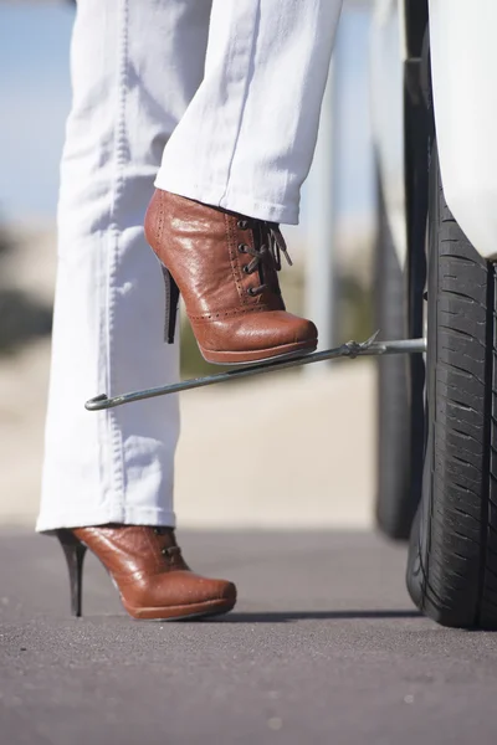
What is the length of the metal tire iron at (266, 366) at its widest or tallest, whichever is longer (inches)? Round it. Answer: 16 in
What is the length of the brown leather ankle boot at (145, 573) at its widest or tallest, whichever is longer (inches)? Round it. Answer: 9 in
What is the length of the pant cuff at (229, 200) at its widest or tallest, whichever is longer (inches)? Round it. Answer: 6 in
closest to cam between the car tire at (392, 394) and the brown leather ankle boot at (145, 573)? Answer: The brown leather ankle boot
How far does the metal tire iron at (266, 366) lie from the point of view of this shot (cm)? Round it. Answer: 221 cm
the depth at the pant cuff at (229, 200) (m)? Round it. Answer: 2.18 m
